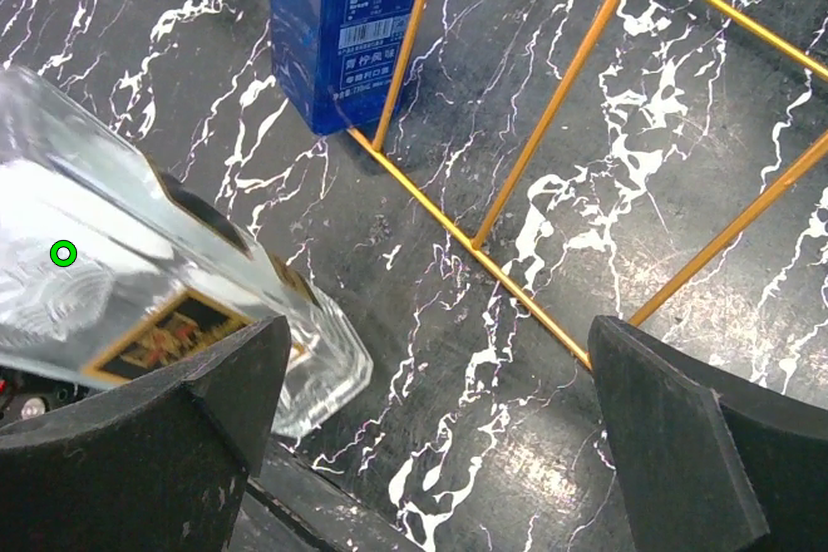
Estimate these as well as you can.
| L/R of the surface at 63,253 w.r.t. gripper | left |
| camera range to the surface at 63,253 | 0.144 meters |
